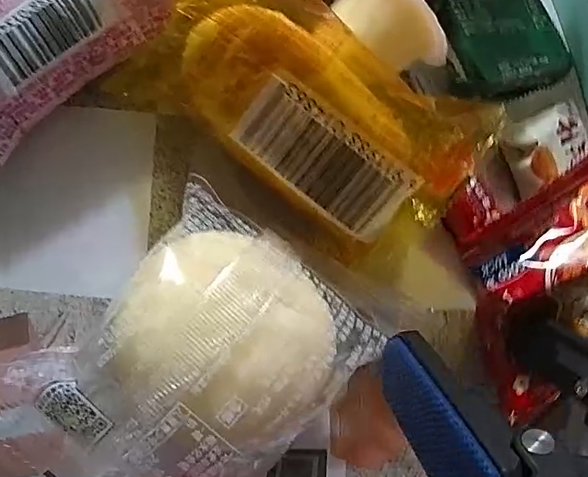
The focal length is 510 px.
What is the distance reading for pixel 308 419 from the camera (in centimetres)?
12.1

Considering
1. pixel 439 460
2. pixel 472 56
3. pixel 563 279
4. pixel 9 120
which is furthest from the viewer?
pixel 472 56

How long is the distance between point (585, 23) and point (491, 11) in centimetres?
8.1

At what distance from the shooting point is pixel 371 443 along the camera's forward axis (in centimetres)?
15.8

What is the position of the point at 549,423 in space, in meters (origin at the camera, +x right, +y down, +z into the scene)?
(0.112, 0.078, 0.185)

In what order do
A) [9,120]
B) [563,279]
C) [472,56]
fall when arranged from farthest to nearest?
1. [472,56]
2. [563,279]
3. [9,120]

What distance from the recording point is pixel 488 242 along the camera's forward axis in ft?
0.552

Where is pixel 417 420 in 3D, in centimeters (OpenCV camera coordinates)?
(2.8, 3.9, 10.1)

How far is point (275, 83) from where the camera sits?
0.411 feet

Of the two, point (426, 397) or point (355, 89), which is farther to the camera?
point (355, 89)

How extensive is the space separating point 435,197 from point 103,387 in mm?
108

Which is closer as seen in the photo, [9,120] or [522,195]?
[9,120]

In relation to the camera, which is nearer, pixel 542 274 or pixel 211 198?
pixel 211 198

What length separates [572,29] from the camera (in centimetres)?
22.9

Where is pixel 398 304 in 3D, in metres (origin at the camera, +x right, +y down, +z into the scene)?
(0.037, 0.023, 0.172)

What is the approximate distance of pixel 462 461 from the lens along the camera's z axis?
82mm

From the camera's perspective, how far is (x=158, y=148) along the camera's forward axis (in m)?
0.154

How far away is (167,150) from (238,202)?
0.105ft

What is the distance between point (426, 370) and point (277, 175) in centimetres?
6.4

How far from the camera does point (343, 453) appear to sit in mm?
154

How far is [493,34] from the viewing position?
0.592 ft

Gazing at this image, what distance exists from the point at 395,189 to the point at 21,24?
11.2 centimetres

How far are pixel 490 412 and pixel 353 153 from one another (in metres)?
0.074
